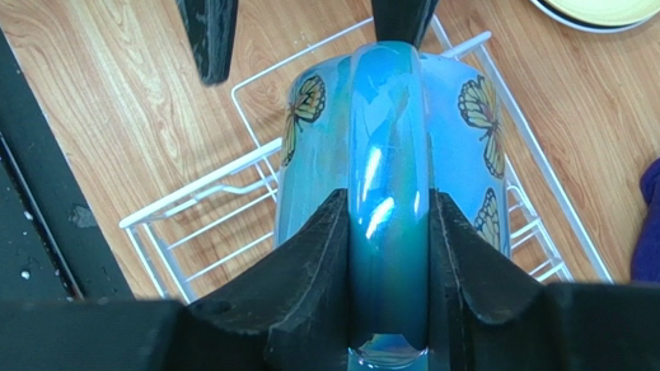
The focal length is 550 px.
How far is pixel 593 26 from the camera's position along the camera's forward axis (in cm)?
47.0

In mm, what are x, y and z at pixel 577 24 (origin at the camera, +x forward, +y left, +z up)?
(466, -226, 146)

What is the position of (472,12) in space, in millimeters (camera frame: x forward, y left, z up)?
(482, -132, 160)

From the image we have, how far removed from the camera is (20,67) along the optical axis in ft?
1.453

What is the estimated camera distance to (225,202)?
45.8cm

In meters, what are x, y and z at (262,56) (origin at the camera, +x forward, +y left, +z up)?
(0.462, 0.055, 0.109)

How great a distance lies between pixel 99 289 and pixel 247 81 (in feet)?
0.663

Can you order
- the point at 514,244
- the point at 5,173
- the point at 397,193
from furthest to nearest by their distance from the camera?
the point at 514,244
the point at 5,173
the point at 397,193

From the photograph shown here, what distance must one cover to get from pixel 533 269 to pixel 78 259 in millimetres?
382

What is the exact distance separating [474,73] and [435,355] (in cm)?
11.0

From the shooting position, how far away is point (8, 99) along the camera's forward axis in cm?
44.7

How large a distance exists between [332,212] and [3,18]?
1.399 ft

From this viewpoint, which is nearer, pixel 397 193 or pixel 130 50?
pixel 397 193

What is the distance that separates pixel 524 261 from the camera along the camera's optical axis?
1.587ft

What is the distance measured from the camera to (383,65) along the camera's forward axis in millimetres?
141

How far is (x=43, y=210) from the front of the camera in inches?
18.17

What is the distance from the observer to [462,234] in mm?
107

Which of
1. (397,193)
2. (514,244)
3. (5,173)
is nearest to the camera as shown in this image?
(397,193)

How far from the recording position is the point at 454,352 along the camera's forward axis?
7.4 centimetres

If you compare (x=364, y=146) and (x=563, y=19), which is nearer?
(x=364, y=146)

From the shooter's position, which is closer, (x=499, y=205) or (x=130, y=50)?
(x=499, y=205)

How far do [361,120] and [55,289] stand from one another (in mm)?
386
